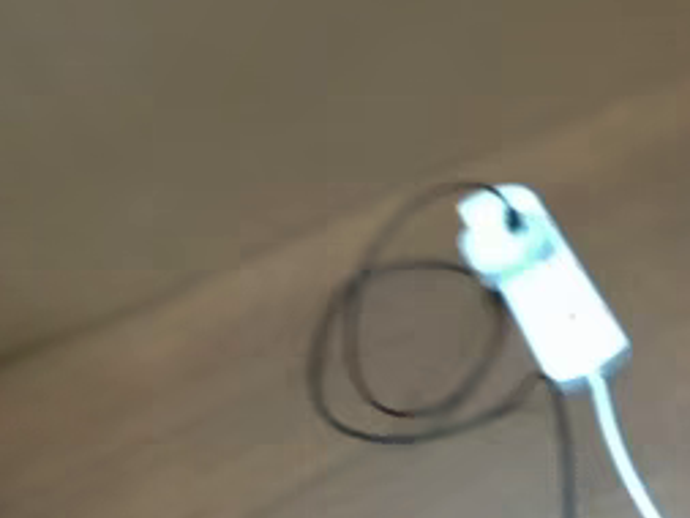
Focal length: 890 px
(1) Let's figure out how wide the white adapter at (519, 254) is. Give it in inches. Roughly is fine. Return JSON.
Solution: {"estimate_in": 3}
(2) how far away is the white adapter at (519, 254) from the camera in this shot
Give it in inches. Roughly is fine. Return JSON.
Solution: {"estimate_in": 28}
